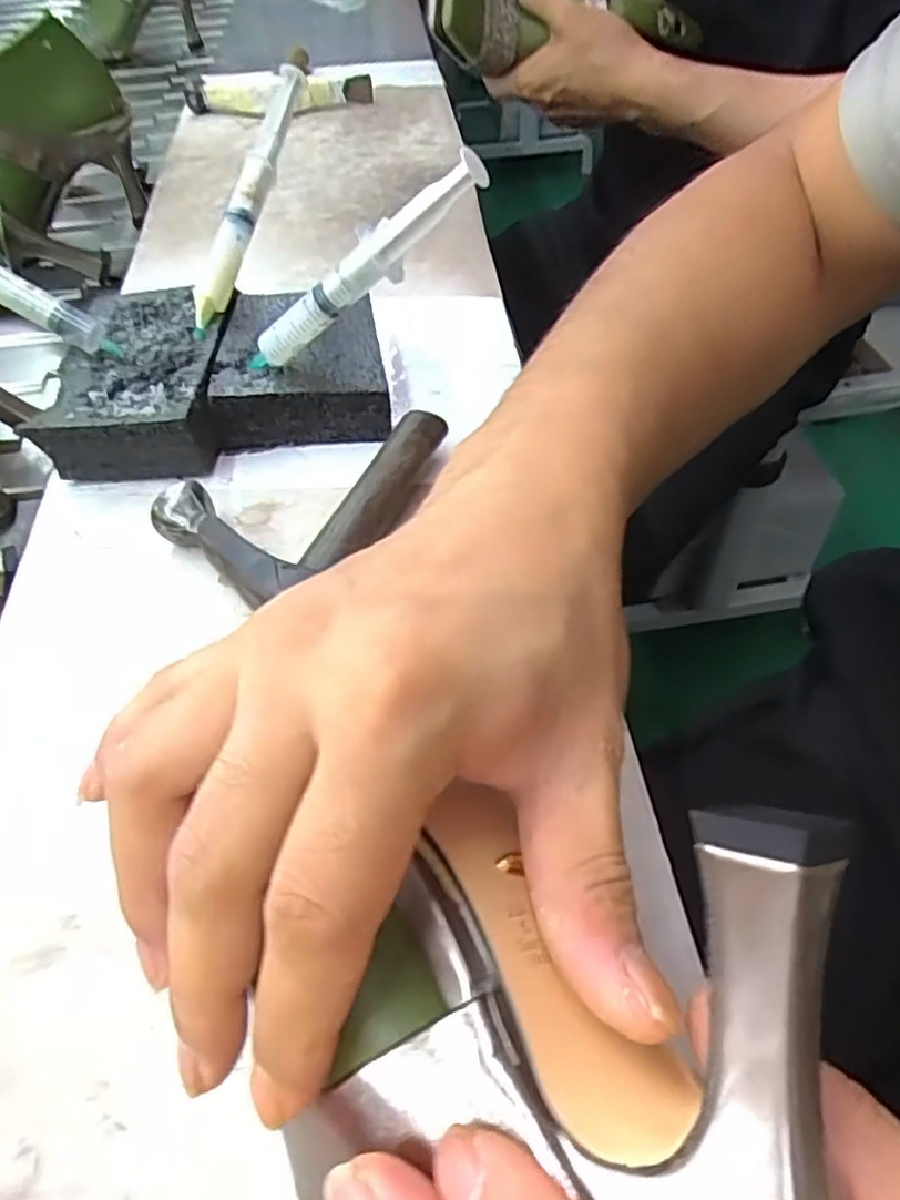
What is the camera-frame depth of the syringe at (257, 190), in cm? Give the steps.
Edges: (303, 51), (197, 331)
Actual size across the view: about 16.2 cm
Apparent size = sqrt((303 - 197)^2 + (331 - 51)^2) = 299 px
Focal length: about 740 px
Distance from the camera = focal length * actual size / apparent size = 740 * 16.2 / 299 = 40.1 cm
